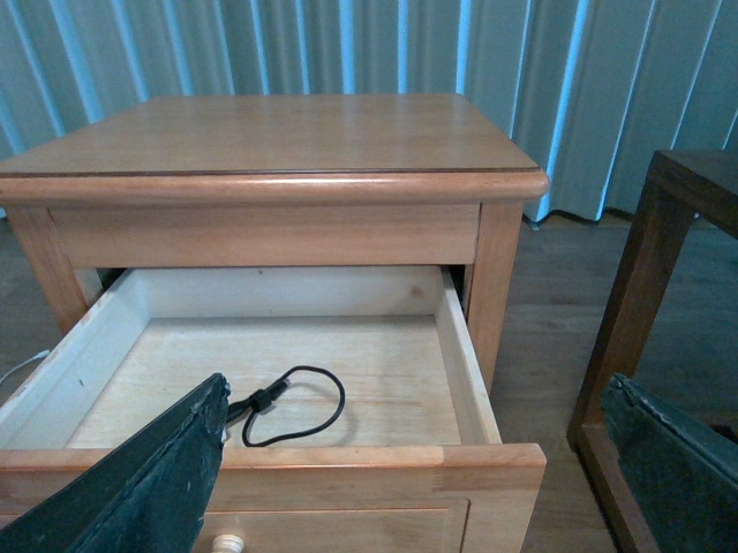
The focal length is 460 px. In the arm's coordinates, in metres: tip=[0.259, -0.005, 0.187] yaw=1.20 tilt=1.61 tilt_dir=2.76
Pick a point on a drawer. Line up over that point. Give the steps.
Drawer: at (346, 461)
Spot straight below the gripper: below the image
Offset right in the image ≈ -0.024 m
Offset up in the image ≈ 0.096 m
Image right, in the arm's axes = (cos(yaw), sin(yaw)) = (cos(1.20), sin(1.20)) = (0.362, 0.932)
Image up, in the arm's axes = (-sin(yaw), cos(yaw)) = (-0.932, 0.362)
Move = offset right × image right + offset up × image up = -0.024 × (0.362, 0.932) + 0.096 × (-0.932, 0.362) = (-0.098, 0.012) m
New position = tip + move = (0.259, -0.005) + (-0.098, 0.012) = (0.161, 0.007) m
Distance to move = √((-0.098)² + 0.012²) = 0.099 m
Lined up to begin with (within 0.02 m)? 0.099 ≥ 0.02, so no
